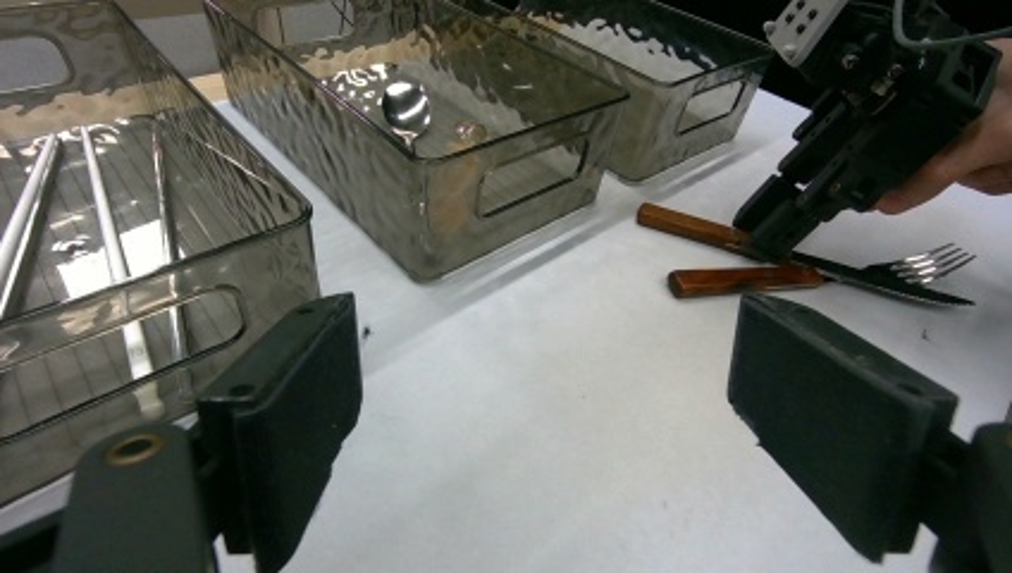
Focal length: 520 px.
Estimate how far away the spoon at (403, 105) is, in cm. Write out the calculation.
Physical size ≈ 3.9 cm
Opposite edges: (387, 89), (426, 128)
Size in pixels = √((426 − 387)² + (128 − 89)²) = 55 px
Depth = focal length × physical size ÷ size in pixels = 520 × 3.9 ÷ 55 = 36.9 cm
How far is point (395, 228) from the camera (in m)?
0.271
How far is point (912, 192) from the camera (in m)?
0.267
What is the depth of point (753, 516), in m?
0.208
